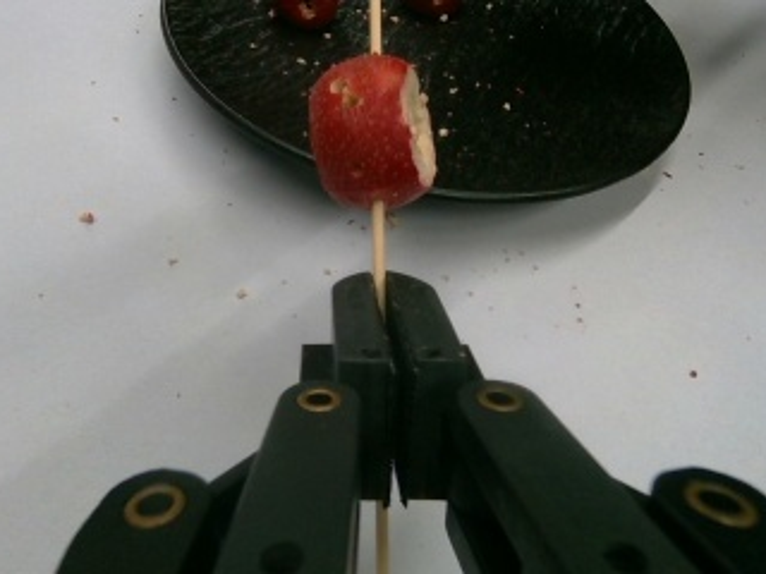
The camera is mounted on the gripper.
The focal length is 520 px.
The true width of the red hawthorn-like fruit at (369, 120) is 2 centimetres.
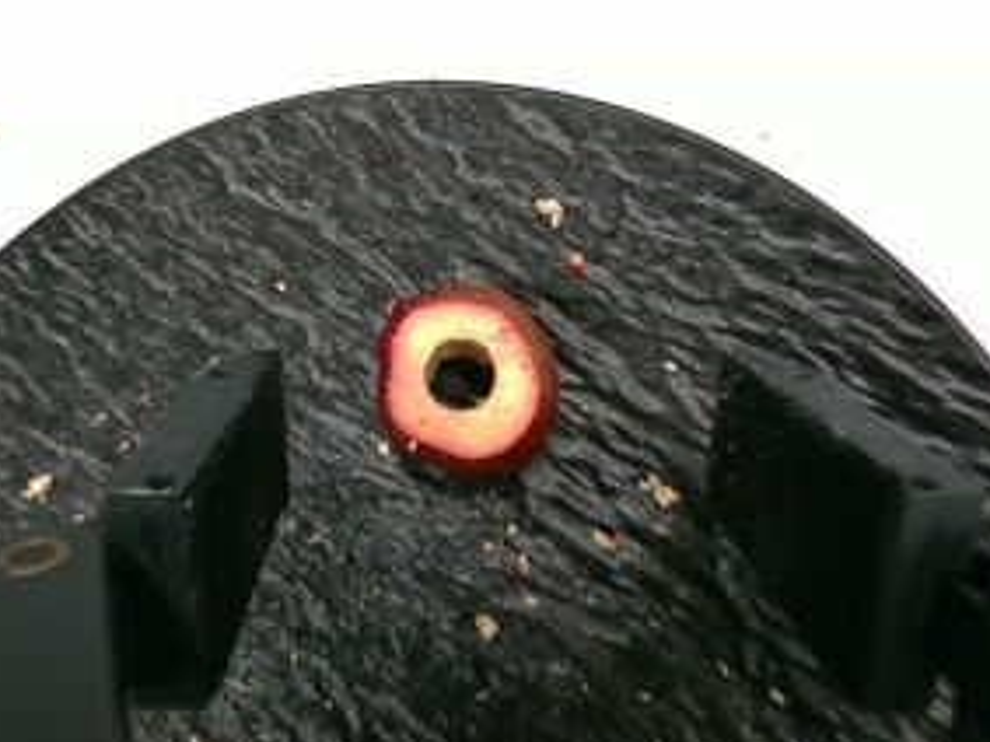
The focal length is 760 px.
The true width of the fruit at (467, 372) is 3 centimetres.
